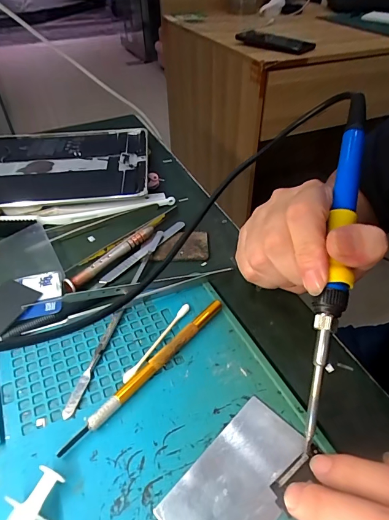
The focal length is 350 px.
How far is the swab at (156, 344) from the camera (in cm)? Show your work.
Edge pixels: (189, 304), (123, 382)
Actual size parallel to the image plane ≈ 6.9 cm
Apparent size = √((189 − 123)² + (382 − 304)²) = 102 px
Depth = focal length × actual size ÷ apparent size = 350 × 6.9 ÷ 102 = 23.7 cm
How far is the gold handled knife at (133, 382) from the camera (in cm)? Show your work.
Edge pixels: (58, 457), (220, 301)
Actual size parallel to the image plane ≈ 14.4 cm
Apparent size = √((220 − 58)² + (457 − 301)²) = 225 px
Depth = focal length × actual size ÷ apparent size = 350 × 14.4 ÷ 225 = 22.4 cm
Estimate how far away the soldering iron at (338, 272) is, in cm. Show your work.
Edge pixels: (364, 98), (309, 453)
Actual size parallel to the image plane ≈ 20.8 cm
Apparent size = √((364 − 309)² + (453 − 98)²) = 359 px
Depth = focal length × actual size ÷ apparent size = 350 × 20.8 ÷ 359 = 20.3 cm
